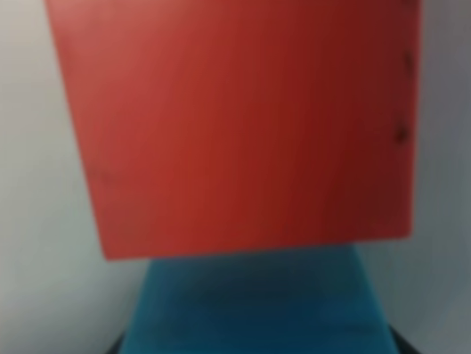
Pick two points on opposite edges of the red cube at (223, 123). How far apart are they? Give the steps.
Physical span ≈ 4.6 cm
Opposite edges: (74, 123), (414, 123)
Span in the image = 414 − 74 = 340 px
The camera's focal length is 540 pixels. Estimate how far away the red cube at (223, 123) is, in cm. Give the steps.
Depth = focal length × physical span ÷ span in the image = 540 × 4.6 ÷ 340 = 7.3 cm
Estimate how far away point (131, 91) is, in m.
0.073
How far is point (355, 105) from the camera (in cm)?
7.3
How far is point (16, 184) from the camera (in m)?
0.115
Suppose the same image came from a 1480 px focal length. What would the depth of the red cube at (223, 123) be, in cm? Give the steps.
Depth = focal length × physical span ÷ span in the image = 1480 × 4.6 ÷ 340 = 20.0 cm
